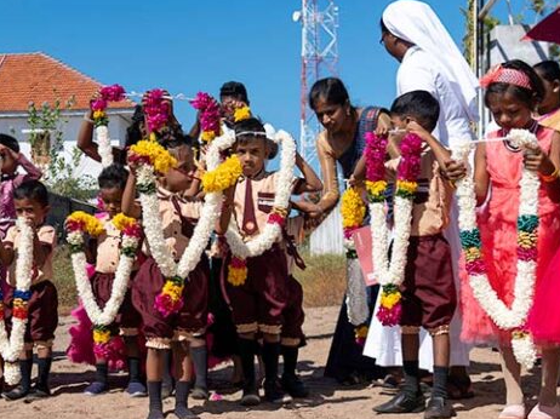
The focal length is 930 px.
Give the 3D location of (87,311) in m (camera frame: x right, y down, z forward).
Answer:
(-1.50, 0.80, 7.22)

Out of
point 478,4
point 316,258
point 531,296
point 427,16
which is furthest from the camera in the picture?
point 316,258

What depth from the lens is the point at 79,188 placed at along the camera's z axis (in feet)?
97.5

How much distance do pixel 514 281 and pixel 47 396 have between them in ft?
12.2

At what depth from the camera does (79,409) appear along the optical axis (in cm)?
681

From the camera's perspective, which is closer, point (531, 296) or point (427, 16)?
point (531, 296)

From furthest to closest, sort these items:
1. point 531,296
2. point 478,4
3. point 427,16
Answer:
point 478,4, point 427,16, point 531,296

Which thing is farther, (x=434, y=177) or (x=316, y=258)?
(x=316, y=258)

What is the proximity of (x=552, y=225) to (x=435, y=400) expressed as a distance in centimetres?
134

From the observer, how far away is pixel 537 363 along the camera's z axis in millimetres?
8064

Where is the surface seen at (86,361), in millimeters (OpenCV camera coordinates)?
(-1706, 1344, 8129)

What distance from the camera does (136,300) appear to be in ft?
21.3

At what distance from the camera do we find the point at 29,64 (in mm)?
44334

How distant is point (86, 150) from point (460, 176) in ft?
11.1

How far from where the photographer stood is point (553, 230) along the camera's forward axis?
5.98 meters

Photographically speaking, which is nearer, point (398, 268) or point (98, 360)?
point (398, 268)

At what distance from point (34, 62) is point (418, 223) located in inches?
1606

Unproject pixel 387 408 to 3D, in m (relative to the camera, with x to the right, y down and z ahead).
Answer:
(0.72, 1.35, 6.36)

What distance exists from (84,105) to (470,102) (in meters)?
35.2

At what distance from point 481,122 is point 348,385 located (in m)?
6.66

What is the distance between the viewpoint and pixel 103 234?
299 inches

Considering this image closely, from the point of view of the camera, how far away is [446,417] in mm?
6108

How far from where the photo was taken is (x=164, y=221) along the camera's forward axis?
6784mm
